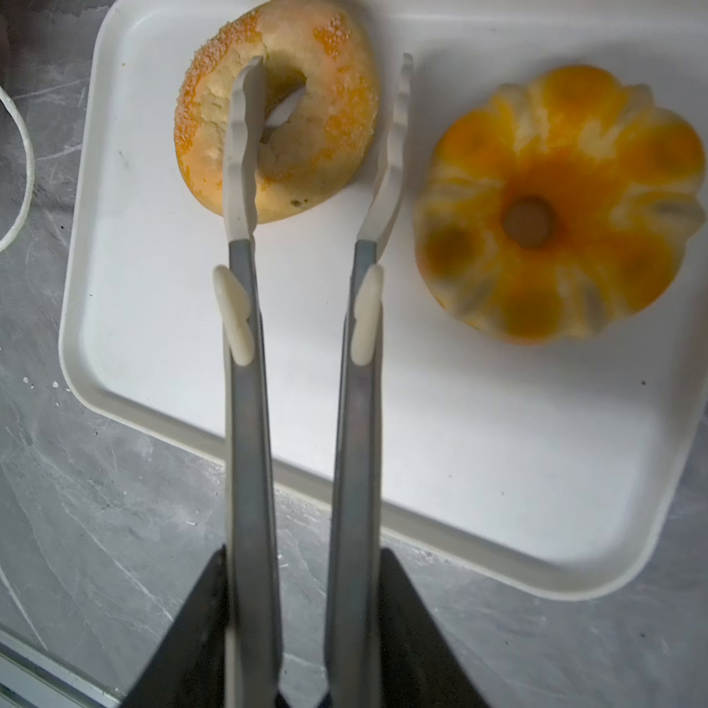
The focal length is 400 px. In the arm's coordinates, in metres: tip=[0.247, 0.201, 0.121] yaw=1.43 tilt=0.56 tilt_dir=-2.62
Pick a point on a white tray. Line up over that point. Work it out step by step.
White tray: at (506, 458)
Going straight down, the gripper lands at: (297, 569)
Gap right in the image ~ 0.057 m
Gap up in the image ~ -0.001 m
Image right, in the arm's axes = (cos(yaw), sin(yaw)) = (cos(1.43), sin(1.43)) = (0.140, 0.990)
Image up, in the arm's axes = (-sin(yaw), cos(yaw)) = (-0.990, 0.140)
Move = gap right * image right + gap up * image up = 0.057 * (0.140, 0.990) + (-0.001) * (-0.990, 0.140) = (0.009, 0.056) m
Goal = tip + move = (0.247, 0.201) + (0.009, 0.056) = (0.256, 0.257) m
Length of the move = sqrt(0.009**2 + 0.056**2) = 0.057 m
Lined up to begin with (within 0.02 m)? 0.057 >= 0.02, so no
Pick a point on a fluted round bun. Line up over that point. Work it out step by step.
Fluted round bun: at (559, 202)
Going straight down, the gripper lands at: (297, 569)
Gap right in the image ~ 0.070 m
Gap up in the image ~ 0.096 m
Image right, in the arm's axes = (cos(yaw), sin(yaw)) = (cos(1.43), sin(1.43)) = (0.140, 0.990)
Image up, in the arm's axes = (-sin(yaw), cos(yaw)) = (-0.990, 0.140)
Move = gap right * image right + gap up * image up = 0.070 * (0.140, 0.990) + 0.096 * (-0.990, 0.140) = (-0.085, 0.083) m
Goal = tip + move = (0.247, 0.201) + (-0.085, 0.083) = (0.162, 0.284) m
Length of the move = sqrt((-0.085)**2 + 0.083**2) = 0.119 m
Lined up to begin with (within 0.02 m)? 0.119 >= 0.02, so no
